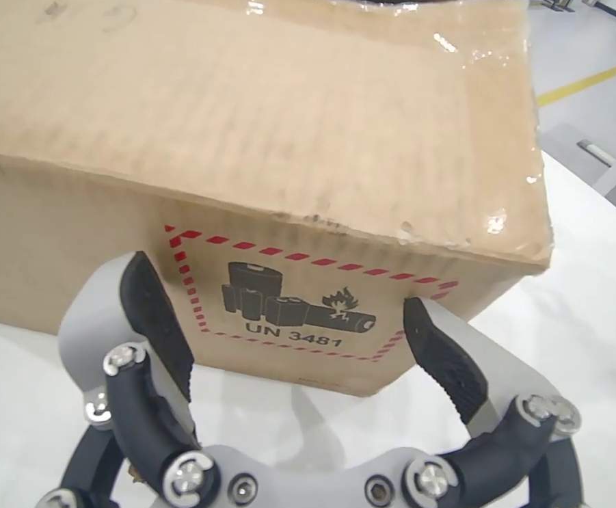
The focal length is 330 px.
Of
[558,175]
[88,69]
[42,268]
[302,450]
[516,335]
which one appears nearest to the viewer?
[88,69]

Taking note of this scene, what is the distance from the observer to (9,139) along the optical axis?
0.305 feet

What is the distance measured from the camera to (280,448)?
0.199m

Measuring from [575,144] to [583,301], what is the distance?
7.405 ft

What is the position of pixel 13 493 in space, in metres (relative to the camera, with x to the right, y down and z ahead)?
(-0.163, 0.132, 0.164)

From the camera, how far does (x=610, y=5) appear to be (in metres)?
4.792

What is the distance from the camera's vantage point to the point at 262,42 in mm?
130

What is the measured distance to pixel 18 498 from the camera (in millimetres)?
163

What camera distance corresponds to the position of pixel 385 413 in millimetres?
219

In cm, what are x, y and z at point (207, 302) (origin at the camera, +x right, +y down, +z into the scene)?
(-4.6, 2.2, 14.9)

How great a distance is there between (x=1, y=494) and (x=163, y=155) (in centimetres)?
21.6

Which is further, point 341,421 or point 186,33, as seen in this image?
point 341,421

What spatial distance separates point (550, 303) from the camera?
1.011ft

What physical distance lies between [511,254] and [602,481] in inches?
10.00

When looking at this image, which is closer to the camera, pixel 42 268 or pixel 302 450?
pixel 42 268

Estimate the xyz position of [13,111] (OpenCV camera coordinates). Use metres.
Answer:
(-0.092, -0.044, 0.098)

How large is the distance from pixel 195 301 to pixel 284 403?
0.355 ft

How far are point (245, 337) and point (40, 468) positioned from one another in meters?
0.142

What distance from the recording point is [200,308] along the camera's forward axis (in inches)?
6.10

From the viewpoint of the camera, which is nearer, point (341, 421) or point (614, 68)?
point (341, 421)

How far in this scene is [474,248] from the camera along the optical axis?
0.338 ft

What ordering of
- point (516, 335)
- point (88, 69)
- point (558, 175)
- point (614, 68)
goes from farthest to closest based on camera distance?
point (614, 68)
point (558, 175)
point (516, 335)
point (88, 69)

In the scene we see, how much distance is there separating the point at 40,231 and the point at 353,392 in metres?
0.195
